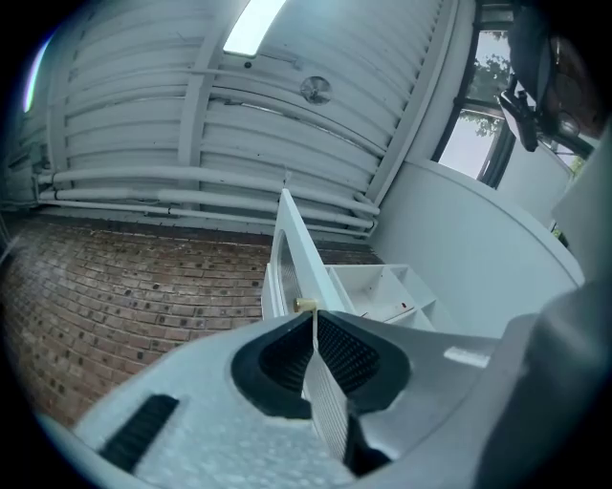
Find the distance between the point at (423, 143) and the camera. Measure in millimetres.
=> It's roughly 1121 millimetres from the lens.
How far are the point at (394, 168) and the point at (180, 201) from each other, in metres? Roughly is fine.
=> About 1.98 metres apart.
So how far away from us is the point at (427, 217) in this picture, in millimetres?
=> Looks like 1098 millimetres.
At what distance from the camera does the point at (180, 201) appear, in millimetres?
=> Looks like 800 millimetres.
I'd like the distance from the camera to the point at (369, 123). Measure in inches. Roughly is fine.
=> Roughly 46 inches from the viewpoint.
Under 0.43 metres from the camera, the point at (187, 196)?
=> no
